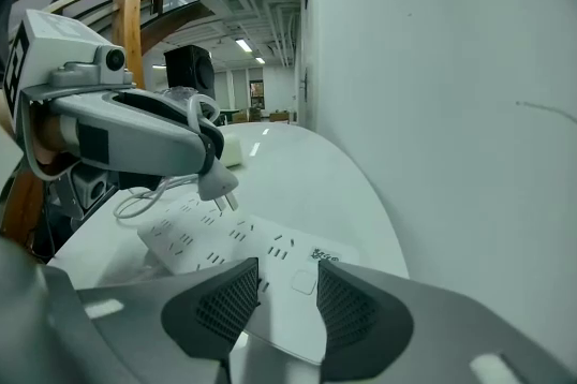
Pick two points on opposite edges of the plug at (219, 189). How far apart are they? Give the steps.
Real span ≈ 2.2 cm
Edge pixels: (209, 200), (233, 176)
Span in the image = sqrt((233 - 209)^2 + (200 - 176)^2) = 34 px
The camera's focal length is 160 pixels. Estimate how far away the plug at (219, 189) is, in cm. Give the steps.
Depth = focal length * real span / span in the image = 160 * 2.2 / 34 = 10.4 cm
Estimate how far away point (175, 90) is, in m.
1.202
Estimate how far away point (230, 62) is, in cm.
383.9
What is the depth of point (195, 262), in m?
0.125
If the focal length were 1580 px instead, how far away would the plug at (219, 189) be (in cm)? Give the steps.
Depth = focal length * real span / span in the image = 1580 * 2.2 / 34 = 102.2 cm
